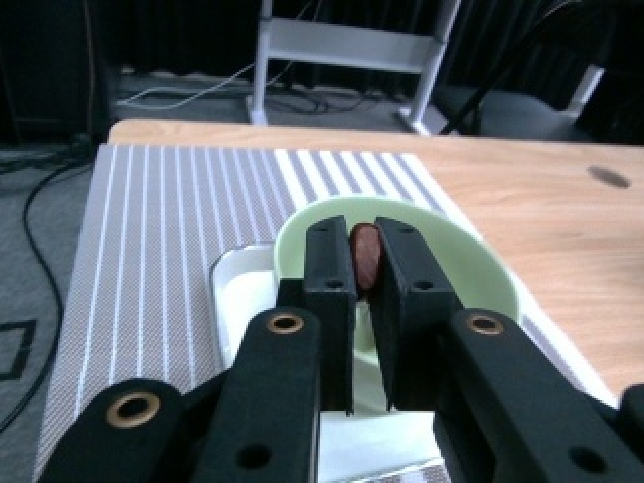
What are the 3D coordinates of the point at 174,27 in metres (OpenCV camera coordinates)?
(-0.611, -0.887, 1.783)

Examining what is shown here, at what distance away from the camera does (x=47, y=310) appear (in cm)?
93.3

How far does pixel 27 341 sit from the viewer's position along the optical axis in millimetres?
870

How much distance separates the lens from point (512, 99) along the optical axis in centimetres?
119.1

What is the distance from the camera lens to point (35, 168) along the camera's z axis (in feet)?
4.228

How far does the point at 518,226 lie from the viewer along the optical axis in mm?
394

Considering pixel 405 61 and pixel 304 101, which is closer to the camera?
pixel 405 61

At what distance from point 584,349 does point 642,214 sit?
259 mm

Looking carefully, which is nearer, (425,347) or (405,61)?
(425,347)

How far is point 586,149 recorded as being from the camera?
0.577 m

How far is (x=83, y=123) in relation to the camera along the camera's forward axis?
1342 mm

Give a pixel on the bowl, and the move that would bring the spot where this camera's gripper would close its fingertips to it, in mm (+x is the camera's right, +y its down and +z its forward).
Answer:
[486, 272], offset (79, 10, 122)

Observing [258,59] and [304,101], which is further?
[304,101]

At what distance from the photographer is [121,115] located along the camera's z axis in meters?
1.600

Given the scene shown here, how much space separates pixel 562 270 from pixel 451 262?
16.0 cm

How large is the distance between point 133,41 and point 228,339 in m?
1.929

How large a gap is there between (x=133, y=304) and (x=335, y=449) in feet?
0.448

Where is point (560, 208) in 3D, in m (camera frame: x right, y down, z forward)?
(0.238, -0.033, 0.436)

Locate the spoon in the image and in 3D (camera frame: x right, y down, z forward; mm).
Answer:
(365, 254), at (10, 3, 96)
